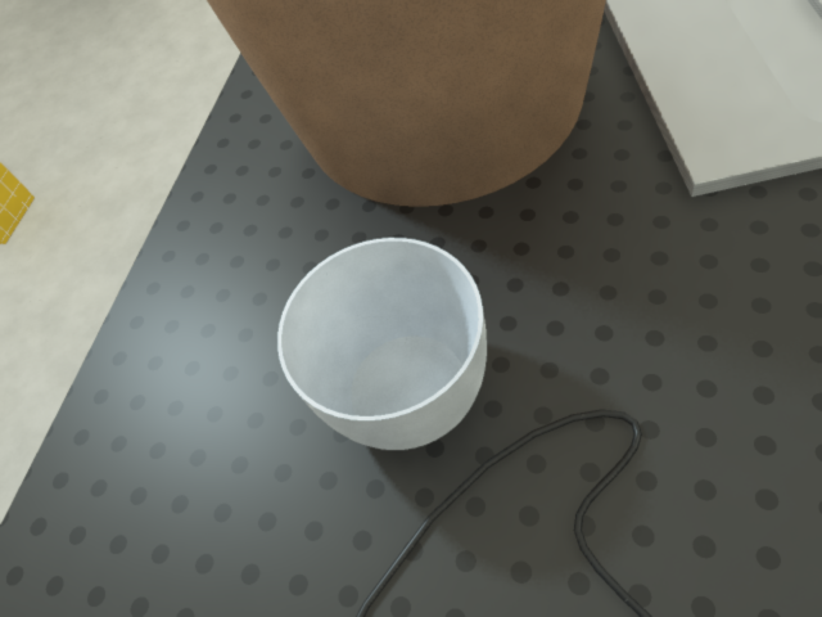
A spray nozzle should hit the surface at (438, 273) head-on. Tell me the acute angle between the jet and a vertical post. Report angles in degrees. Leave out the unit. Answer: 87
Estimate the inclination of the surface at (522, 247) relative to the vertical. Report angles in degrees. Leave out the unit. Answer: 90
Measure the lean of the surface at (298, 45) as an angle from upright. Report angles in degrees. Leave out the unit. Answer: 7
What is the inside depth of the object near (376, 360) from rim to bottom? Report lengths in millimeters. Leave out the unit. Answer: 63
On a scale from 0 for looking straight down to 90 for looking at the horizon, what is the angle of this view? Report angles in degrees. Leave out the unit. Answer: 34
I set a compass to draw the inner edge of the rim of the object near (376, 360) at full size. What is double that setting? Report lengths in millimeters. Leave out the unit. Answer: 82
